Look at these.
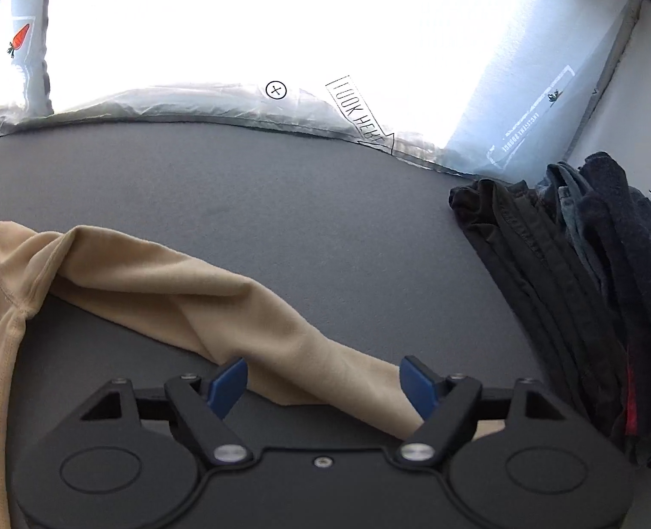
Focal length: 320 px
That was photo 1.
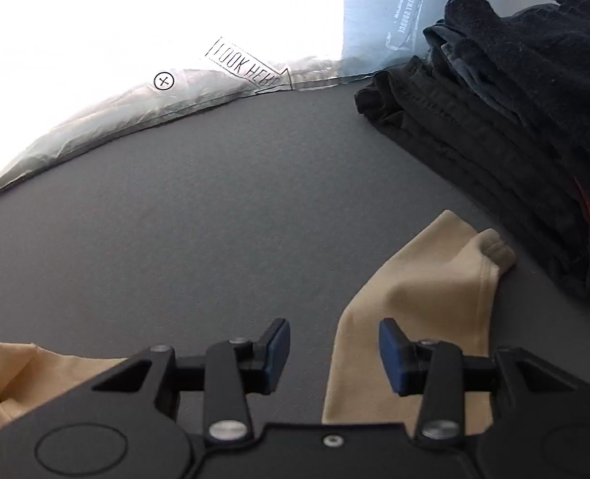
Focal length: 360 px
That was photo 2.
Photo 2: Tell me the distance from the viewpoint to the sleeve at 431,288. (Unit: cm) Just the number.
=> 20.1
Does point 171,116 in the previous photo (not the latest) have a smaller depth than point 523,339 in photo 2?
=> No.
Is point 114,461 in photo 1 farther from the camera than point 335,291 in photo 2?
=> No.
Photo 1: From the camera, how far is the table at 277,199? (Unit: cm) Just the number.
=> 29.8
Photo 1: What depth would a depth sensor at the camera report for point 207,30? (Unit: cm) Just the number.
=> 30.0
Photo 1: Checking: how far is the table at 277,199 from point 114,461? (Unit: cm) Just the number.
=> 27.3
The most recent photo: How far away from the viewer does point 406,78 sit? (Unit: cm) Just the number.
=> 35.9
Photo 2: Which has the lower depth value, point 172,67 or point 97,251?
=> point 97,251
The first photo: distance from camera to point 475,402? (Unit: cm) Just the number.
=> 7.4
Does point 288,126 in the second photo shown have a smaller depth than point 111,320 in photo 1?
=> No.
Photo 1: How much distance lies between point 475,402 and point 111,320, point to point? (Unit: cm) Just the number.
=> 20.3
